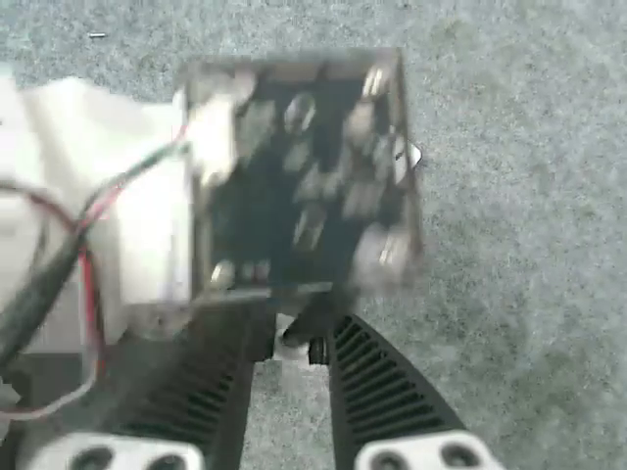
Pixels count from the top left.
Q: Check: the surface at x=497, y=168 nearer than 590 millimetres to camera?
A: Yep.
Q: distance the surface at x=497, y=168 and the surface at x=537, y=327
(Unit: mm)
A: 90 millimetres.
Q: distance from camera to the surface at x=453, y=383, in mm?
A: 230 millimetres.
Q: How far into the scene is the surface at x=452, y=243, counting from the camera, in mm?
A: 247 millimetres.
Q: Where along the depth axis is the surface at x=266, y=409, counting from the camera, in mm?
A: 225 millimetres.
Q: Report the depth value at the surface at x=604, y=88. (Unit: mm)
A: 272 millimetres.
